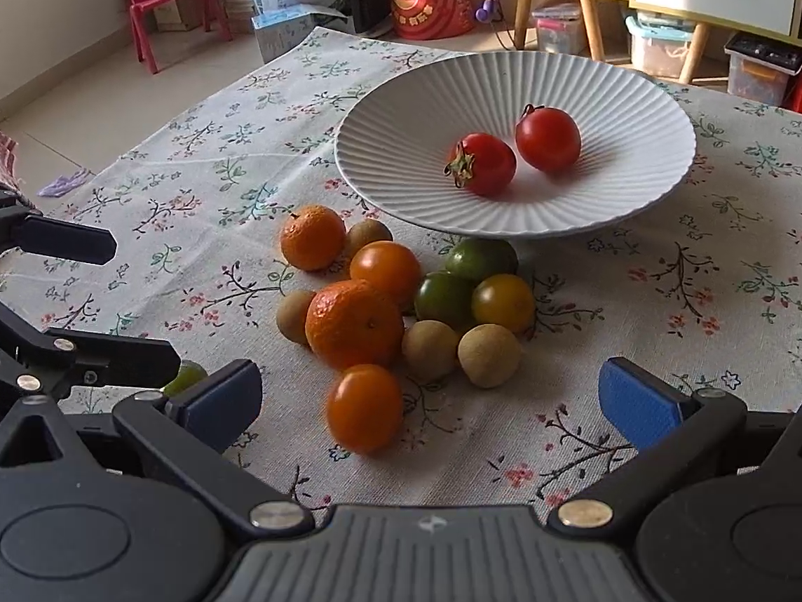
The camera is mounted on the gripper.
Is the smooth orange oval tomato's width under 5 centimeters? Yes
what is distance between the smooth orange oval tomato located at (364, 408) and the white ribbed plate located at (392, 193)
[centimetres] About 11.7 centimeters
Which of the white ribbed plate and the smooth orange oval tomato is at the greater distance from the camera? The white ribbed plate
